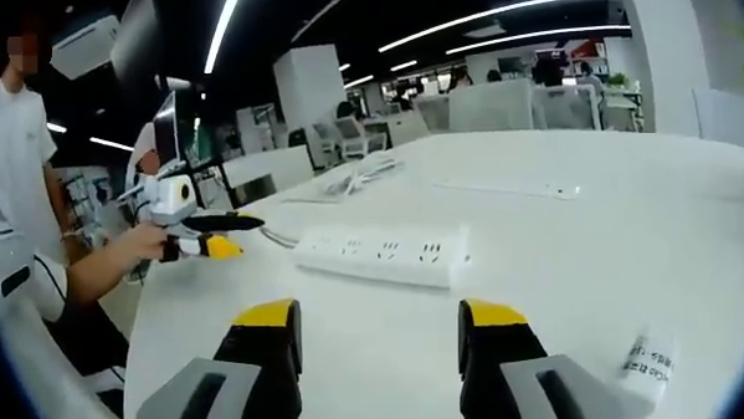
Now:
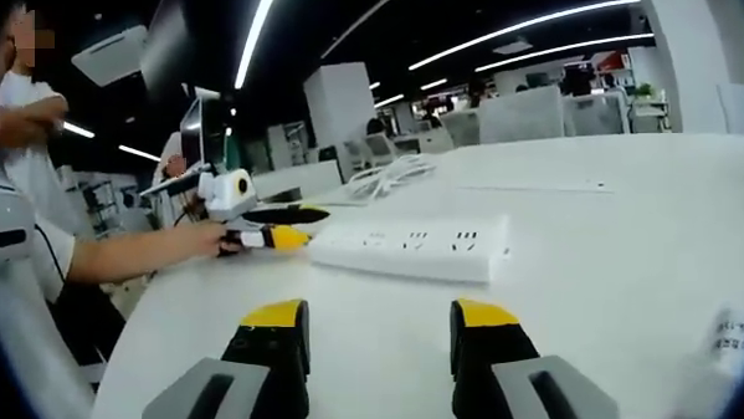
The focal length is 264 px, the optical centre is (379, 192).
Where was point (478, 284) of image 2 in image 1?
[440, 288]
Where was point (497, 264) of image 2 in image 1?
[458, 270]
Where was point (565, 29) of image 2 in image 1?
[541, 16]
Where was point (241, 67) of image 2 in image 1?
[211, 53]
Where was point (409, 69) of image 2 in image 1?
[379, 50]
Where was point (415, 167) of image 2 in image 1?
[385, 163]
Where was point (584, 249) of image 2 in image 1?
[536, 258]
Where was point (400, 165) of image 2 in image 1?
[370, 162]
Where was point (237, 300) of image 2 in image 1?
[233, 305]
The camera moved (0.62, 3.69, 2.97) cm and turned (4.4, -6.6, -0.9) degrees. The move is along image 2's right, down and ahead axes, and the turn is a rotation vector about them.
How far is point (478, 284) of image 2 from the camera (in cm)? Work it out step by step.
Match in image 1: (440, 288)
Lens distortion: too large to triangulate
Depth ≈ 18.5 cm
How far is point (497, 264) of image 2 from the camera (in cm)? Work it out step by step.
Match in image 1: (458, 270)
Lens distortion: too large to triangulate
Depth ≈ 19.6 cm
